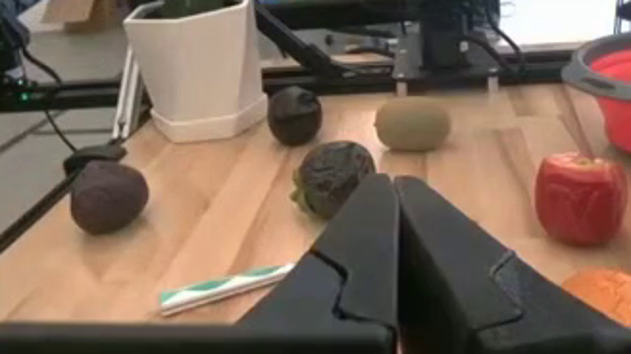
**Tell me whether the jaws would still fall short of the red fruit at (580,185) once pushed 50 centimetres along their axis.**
no

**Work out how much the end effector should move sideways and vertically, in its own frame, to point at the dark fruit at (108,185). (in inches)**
left by 7.6 inches, down by 7.3 inches

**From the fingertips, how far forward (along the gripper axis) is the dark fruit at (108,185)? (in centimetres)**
33.6 centimetres

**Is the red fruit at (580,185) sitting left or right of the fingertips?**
right

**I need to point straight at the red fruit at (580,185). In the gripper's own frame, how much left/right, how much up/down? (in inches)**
right by 5.7 inches, down by 5.6 inches

